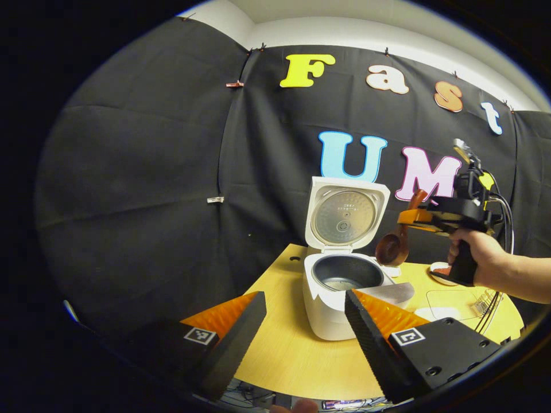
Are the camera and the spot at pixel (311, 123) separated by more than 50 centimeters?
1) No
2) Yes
2
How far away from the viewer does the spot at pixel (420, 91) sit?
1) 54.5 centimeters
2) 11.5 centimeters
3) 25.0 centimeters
1
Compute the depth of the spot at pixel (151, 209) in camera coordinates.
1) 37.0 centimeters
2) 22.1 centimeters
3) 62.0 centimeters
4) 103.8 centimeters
3
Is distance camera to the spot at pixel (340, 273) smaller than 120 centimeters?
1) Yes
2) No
1
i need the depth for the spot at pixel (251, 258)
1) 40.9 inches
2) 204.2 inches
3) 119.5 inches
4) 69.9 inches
1
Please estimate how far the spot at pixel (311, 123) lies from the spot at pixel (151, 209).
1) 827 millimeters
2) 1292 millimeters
1
